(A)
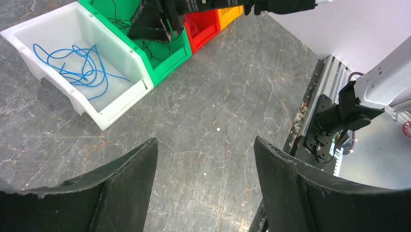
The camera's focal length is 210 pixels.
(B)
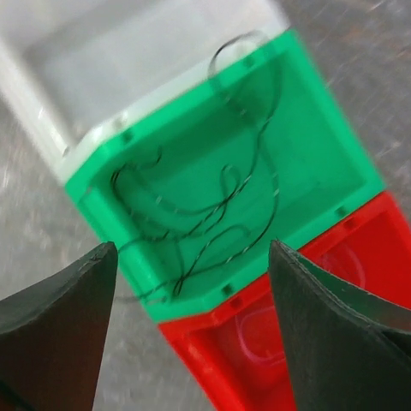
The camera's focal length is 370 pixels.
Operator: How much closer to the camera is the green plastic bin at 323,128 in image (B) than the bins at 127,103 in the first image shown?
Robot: 0.098 m
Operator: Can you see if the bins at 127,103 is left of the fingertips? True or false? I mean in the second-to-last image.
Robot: True
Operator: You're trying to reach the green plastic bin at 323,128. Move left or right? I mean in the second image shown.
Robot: Right
